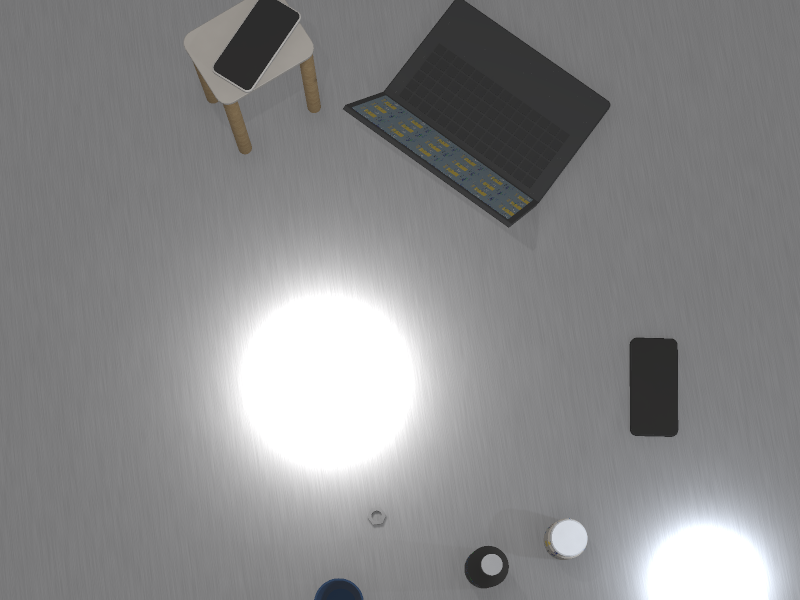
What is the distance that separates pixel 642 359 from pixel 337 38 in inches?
28.55

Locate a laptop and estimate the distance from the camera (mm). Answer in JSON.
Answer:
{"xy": [484, 113], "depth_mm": 2643}

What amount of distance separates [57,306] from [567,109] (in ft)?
2.894

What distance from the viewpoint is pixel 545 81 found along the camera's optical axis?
8.704 ft

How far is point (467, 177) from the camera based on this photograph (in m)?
2.508

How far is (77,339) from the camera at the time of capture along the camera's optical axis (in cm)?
258.4

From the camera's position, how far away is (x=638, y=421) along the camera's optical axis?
2.551m

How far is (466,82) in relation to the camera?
104.44 inches

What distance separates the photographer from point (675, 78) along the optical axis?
2667 millimetres

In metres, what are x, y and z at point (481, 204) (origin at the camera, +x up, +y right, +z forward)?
(0.144, 0.123, 2.444)

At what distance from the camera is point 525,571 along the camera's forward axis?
2.515m

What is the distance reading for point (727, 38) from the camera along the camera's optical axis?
2.680 metres

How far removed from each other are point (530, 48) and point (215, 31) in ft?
1.824

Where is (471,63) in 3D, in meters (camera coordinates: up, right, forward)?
(0.387, 0.117, 2.659)

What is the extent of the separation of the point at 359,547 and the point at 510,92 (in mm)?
774
